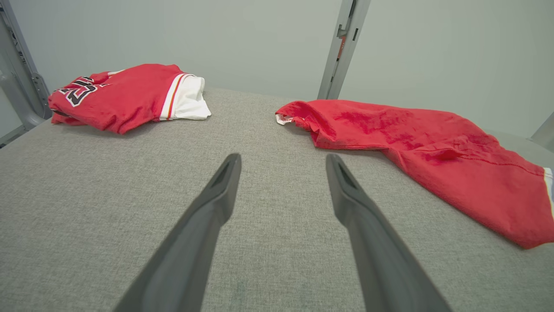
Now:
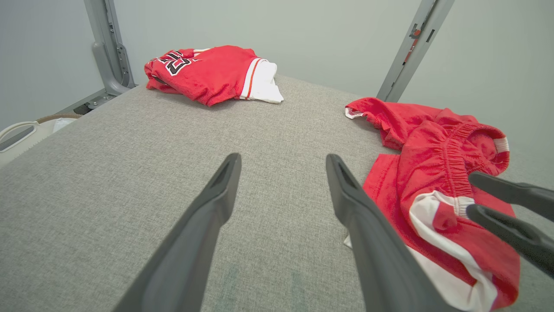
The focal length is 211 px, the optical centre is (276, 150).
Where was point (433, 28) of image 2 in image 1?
[356, 27]
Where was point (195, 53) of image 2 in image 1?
[109, 76]
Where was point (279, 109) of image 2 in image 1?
[206, 126]
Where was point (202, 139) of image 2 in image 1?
[112, 174]
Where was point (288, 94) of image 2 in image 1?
[217, 108]
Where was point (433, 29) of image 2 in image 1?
[357, 28]
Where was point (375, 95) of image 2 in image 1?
[315, 95]
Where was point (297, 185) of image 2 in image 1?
hidden
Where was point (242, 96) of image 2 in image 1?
[162, 117]
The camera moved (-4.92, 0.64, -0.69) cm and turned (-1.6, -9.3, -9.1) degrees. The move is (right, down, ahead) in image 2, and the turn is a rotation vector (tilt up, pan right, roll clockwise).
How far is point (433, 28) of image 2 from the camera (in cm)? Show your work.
In image 1: (356, 27)
Lens distortion: too large to triangulate
Estimated depth ≈ 57.4 cm
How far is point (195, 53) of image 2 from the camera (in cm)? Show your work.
In image 1: (109, 76)
Lens distortion: too large to triangulate
Estimated depth ≈ 39.8 cm
